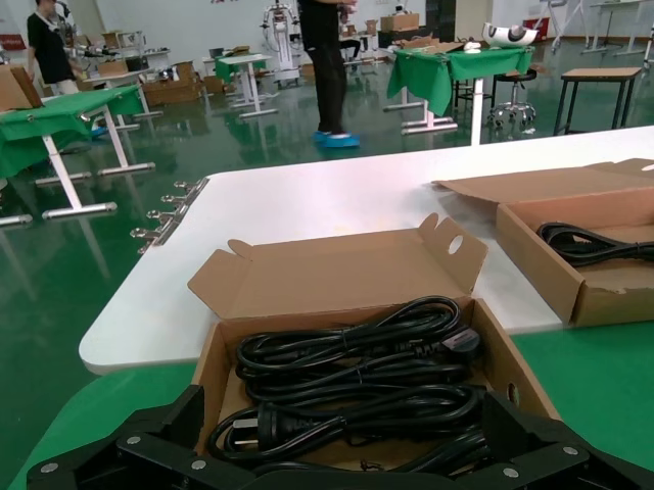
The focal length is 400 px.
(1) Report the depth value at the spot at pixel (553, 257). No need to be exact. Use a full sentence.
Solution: The image puts the spot at pixel (553, 257) at a depth of 389 mm.
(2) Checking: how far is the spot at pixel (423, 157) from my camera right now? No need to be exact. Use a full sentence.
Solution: The camera is separated from the spot at pixel (423, 157) by 846 mm.
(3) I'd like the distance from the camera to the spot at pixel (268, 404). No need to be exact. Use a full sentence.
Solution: In this image, the depth of the spot at pixel (268, 404) is roughly 298 mm.
